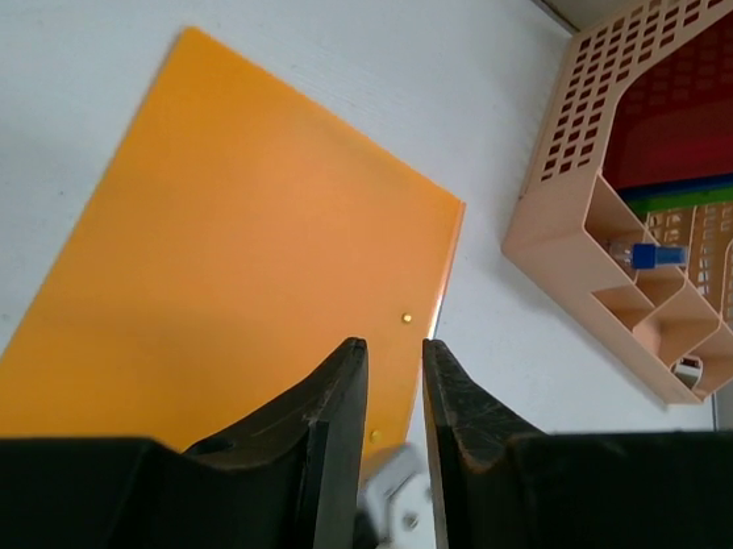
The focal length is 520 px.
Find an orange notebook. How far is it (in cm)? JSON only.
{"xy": [248, 235], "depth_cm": 32.8}
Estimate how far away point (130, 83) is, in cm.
29.9
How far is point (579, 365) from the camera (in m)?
0.525
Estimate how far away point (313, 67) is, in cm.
38.0
